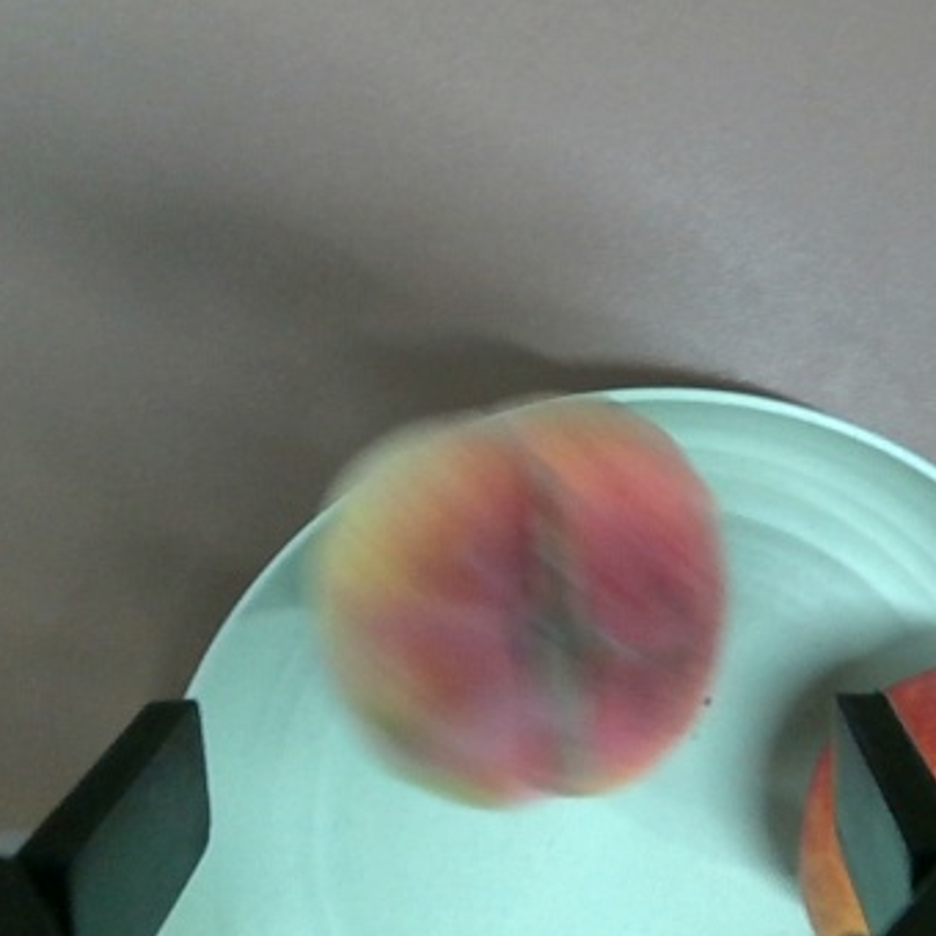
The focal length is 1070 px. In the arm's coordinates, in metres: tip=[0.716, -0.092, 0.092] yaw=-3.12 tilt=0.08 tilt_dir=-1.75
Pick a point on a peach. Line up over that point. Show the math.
Peach: pixel (518, 573)
Where the gripper would land: (527, 644)
Offset right in the image: about -0.001 m
Offset up in the image: about 0.013 m
Image right, in the arm's axes = (cos(yaw), sin(yaw)) = (cos(-3.12), sin(-3.12)) = (-1.000, -0.022)
Image up, in the arm's axes = (-sin(yaw), cos(yaw)) = (0.022, -1.000)
Move = offset right * image right + offset up * image up = -0.001 * (-1.000, -0.022) + 0.013 * (0.022, -1.000) = (0.001, -0.013) m
Target = tip + move = (0.716, -0.092) + (0.001, -0.013) = (0.717, -0.105) m
Distance to move = sqrt(0.001^2 + (-0.013)^2) = 0.013 m
Lined up to begin with (within 0.02 m)? 0.013 < 0.02, so yes
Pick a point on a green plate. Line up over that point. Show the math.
Green plate: pixel (874, 573)
Where the gripper would land: (527, 644)
Offset right in the image: about 0.082 m
Offset up in the image: about -0.003 m
Image right, in the arm's axes = (cos(yaw), sin(yaw)) = (cos(-3.12), sin(-3.12)) = (-1.000, -0.022)
Image up, in the arm's axes = (-sin(yaw), cos(yaw)) = (0.022, -1.000)
Move = offset right * image right + offset up * image up = 0.082 * (-1.000, -0.022) + (-0.003) * (0.022, -1.000) = (-0.082, 0.001) m
Target = tip + move = (0.716, -0.092) + (-0.082, 0.001) = (0.634, -0.091) m
Distance to move = sqrt((-0.082)^2 + 0.001^2) = 0.082 m
Lined up to begin with (within 0.02 m)? 0.082 >= 0.02, so no
